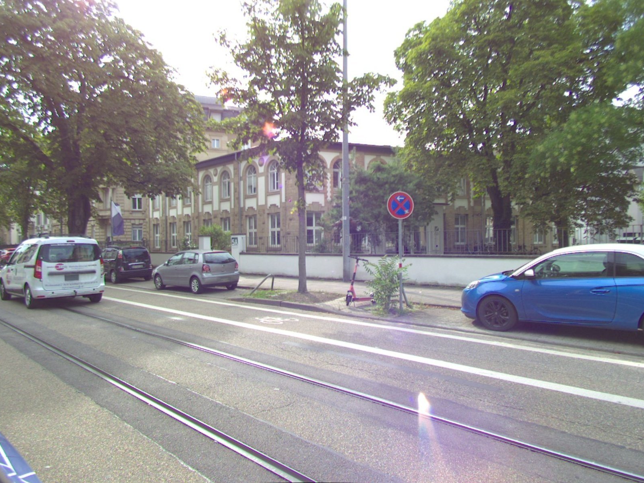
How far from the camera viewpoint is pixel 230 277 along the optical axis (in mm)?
13569

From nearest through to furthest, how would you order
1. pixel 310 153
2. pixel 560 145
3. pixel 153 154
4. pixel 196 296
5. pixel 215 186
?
pixel 310 153 → pixel 196 296 → pixel 560 145 → pixel 153 154 → pixel 215 186

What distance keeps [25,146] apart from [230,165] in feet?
41.2

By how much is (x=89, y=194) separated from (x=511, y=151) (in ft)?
73.0

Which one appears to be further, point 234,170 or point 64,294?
point 234,170

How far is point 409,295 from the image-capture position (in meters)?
11.2

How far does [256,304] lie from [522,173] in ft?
51.5

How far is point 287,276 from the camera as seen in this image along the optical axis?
56.8ft

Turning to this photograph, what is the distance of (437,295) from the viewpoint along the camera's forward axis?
36.5 feet

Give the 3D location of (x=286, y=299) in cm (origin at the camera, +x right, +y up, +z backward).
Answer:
(-95, -150, -1065)

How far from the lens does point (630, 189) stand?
1663 cm

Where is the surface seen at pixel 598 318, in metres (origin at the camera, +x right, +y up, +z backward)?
(4.19, -1.14, -6.20)

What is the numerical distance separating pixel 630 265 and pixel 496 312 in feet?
6.68

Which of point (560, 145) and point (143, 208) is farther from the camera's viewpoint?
point (143, 208)

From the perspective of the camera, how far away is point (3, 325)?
7.86 m

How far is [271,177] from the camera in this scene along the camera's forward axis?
91.0 ft

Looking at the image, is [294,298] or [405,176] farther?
[405,176]

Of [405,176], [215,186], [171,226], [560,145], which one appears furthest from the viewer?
[171,226]

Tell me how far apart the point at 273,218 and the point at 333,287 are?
15157 mm

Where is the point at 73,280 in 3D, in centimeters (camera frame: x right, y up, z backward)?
(-579, -88, -921)

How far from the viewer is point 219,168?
3091cm

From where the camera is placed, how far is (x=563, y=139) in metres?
15.4

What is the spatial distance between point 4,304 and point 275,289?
7801 mm
